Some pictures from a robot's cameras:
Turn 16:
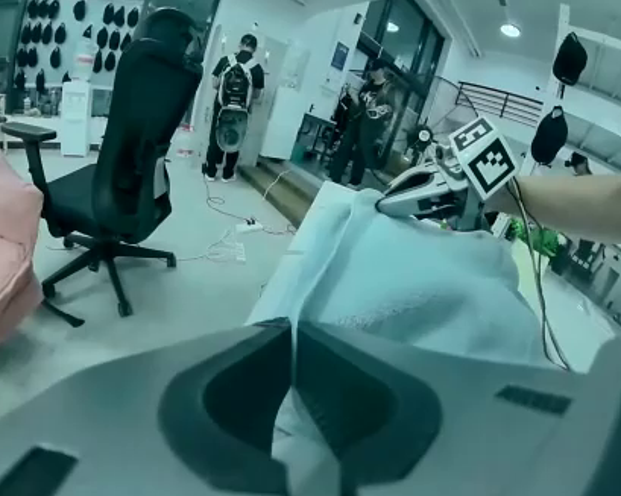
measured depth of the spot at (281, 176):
2.68 meters
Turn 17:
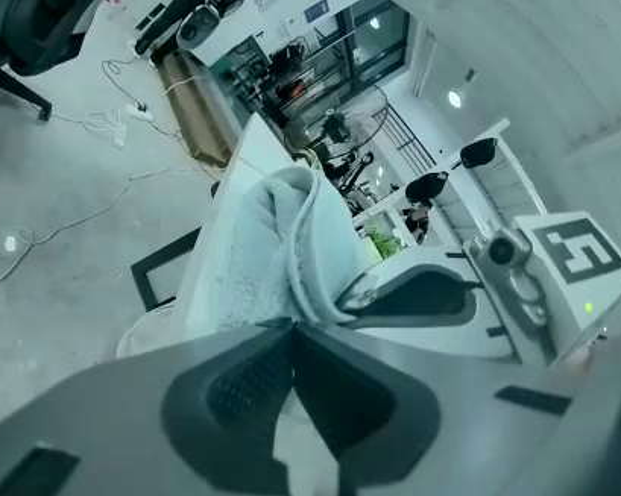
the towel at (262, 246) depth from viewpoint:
0.16 meters
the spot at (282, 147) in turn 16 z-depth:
3.05 meters
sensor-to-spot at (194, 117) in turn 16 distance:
2.40 meters
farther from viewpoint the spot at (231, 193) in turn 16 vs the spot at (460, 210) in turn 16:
the spot at (231, 193) in turn 16
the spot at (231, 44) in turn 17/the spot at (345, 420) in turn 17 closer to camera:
the spot at (345, 420) in turn 17
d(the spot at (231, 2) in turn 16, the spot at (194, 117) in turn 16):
1.65 meters
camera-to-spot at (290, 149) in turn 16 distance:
3.14 meters
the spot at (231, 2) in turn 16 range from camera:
1.81 meters
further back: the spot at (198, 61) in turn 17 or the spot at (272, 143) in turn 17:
the spot at (198, 61) in turn 17
